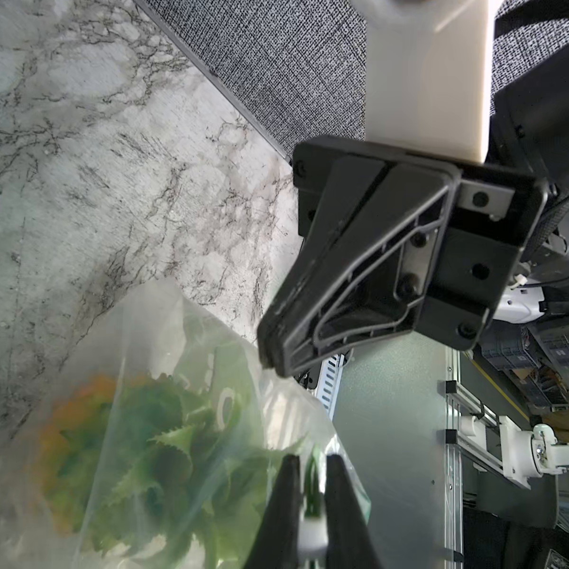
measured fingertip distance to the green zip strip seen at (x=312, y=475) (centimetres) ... 0.7
